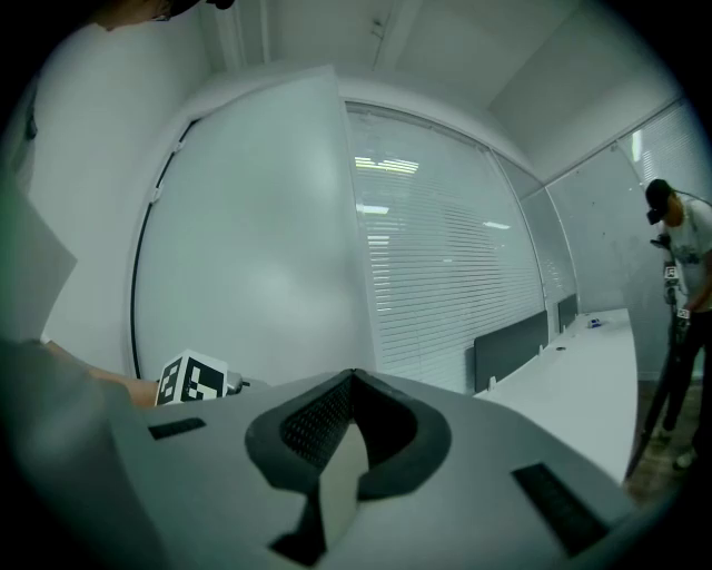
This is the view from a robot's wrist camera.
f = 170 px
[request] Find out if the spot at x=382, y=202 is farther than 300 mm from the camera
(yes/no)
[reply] Yes.
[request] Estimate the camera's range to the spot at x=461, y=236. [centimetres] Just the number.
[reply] 65.7
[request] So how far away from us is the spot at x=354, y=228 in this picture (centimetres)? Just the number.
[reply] 56.6
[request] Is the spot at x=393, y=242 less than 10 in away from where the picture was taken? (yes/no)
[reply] No.
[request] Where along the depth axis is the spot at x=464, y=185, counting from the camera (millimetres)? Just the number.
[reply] 734
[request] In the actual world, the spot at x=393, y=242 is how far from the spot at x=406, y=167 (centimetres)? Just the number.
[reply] 41.1
